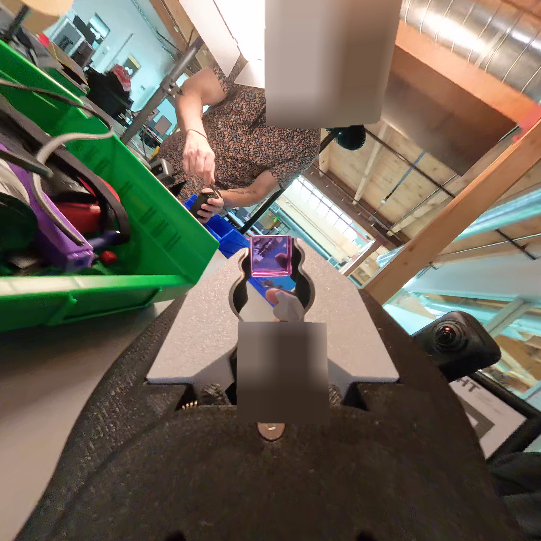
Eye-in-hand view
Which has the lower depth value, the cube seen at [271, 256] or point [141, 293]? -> cube seen at [271, 256]
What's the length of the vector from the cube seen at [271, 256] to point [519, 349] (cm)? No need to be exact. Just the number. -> 524
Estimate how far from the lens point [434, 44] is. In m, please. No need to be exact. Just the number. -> 1.70
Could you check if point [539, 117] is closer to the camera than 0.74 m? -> no
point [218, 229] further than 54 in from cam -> no
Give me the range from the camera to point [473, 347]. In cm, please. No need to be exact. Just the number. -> 17
